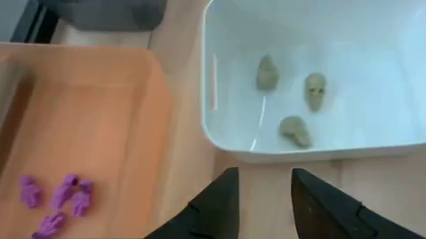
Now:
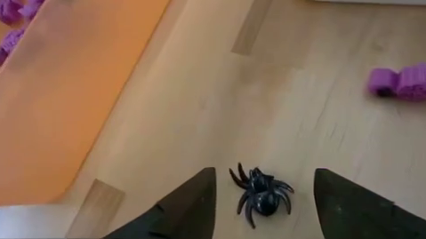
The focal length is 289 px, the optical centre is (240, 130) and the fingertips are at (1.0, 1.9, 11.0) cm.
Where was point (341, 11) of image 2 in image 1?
[268, 168]
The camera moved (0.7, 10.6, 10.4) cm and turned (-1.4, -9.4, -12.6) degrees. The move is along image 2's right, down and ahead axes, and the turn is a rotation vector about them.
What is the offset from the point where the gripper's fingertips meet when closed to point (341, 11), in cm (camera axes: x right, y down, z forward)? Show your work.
Same point in image 1: (268, 168)
Lens distortion: small
Corrected for the turn = (268, 168) rotated by (1.4, 9.4, 12.6) degrees = (308, 172)
Parallax in y = 172 - 11 = 161 px
Pixels from centre = 172 - 130 = 42 px
Depth = (focal length * move down - pixels from centre * move ahead) / parallax = (289 * 10.6 - 42 * 10.4) / 161 = (3063.4 - 436.8) / 161 = 2626.6 / 161 = 16.3 cm
Right of the camera = (x - centre x) * depth / focal length = (341 - 240) * 16.3 / 289 = 5.7 cm
Down from the camera = (y - centre y) * depth / focal length = (11 - 130) * 16.3 / 289 = -6.7 cm
Offset = (right, down, depth) - fingertips = (5.7, -6.7, 16.3) - (1.0, 1.9, 11.0) = (4.7, -8.6, 5.3) cm
Between the fingers? no
